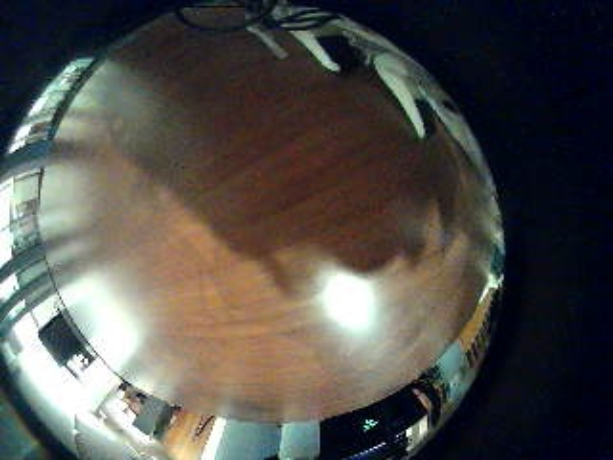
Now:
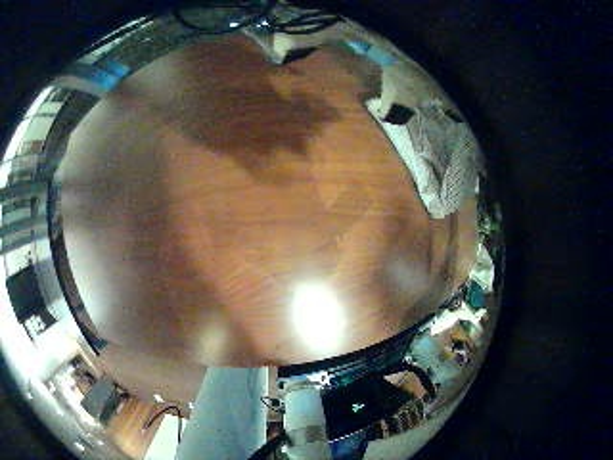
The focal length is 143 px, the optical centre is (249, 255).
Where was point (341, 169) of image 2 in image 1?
[132, 247]
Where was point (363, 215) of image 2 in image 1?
[230, 336]
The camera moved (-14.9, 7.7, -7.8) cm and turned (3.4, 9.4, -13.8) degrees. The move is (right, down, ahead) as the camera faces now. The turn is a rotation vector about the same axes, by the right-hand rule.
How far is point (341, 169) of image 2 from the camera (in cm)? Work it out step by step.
Match in image 1: (132, 247)
Lens distortion: too large to triangulate
Estimated depth: about 11.9 cm
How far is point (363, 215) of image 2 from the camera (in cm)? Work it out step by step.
Match in image 1: (230, 336)
Lens distortion: too large to triangulate
Estimated depth: about 12.8 cm
